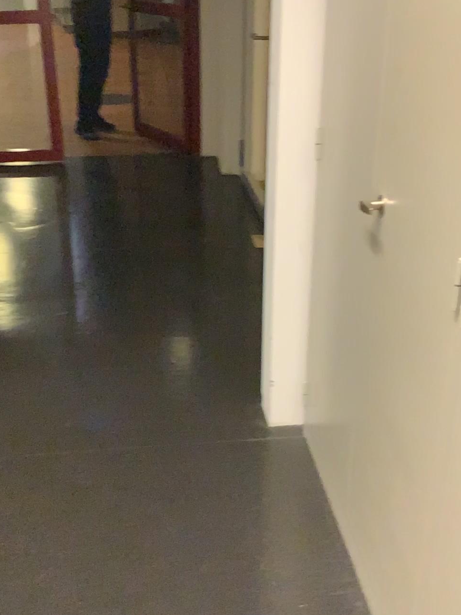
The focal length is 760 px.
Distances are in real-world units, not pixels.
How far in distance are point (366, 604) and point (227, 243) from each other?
258 cm

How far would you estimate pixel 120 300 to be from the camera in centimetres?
348

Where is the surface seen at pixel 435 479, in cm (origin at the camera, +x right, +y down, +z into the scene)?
(35, 30, 135)

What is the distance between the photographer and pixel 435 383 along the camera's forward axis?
1331 mm

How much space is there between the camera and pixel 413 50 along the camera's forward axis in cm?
137

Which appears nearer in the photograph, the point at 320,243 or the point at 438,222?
the point at 438,222

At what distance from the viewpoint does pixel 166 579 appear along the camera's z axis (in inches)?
75.8

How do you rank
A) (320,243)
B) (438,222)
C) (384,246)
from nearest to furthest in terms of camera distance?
1. (438,222)
2. (384,246)
3. (320,243)

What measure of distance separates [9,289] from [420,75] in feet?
8.66

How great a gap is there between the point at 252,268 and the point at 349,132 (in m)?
2.09

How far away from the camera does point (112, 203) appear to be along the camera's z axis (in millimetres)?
4801

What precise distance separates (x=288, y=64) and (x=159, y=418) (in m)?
1.22

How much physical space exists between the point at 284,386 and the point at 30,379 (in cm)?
98

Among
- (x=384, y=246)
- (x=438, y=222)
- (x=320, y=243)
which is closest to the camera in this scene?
(x=438, y=222)

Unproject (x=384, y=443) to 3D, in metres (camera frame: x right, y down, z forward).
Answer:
(0.33, 0.29, 1.64)

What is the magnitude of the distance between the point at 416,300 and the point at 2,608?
1.23 meters

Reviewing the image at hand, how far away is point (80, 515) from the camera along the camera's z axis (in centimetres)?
212

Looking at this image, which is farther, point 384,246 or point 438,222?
point 384,246

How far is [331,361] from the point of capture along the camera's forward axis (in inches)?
77.3

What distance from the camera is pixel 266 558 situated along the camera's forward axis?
6.54 feet

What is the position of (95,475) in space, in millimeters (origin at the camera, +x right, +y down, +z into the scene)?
(-408, 507, 2286)

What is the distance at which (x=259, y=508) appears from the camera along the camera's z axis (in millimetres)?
2168
